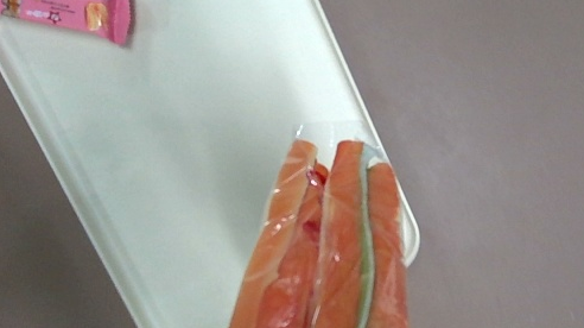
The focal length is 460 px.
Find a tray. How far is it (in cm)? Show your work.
Location: (165, 132)
Edges: (57, 178), (330, 31)
Size in pixels = sqrt((330 - 57)^2 + (178 - 31)^2) = 310 px
True size: about 27.3 cm
Depth = focal length * true size / size in pixels = 460 * 27.3 / 310 = 40.5 cm
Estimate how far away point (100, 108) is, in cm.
39.5
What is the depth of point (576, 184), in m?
0.418
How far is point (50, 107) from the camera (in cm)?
39.3
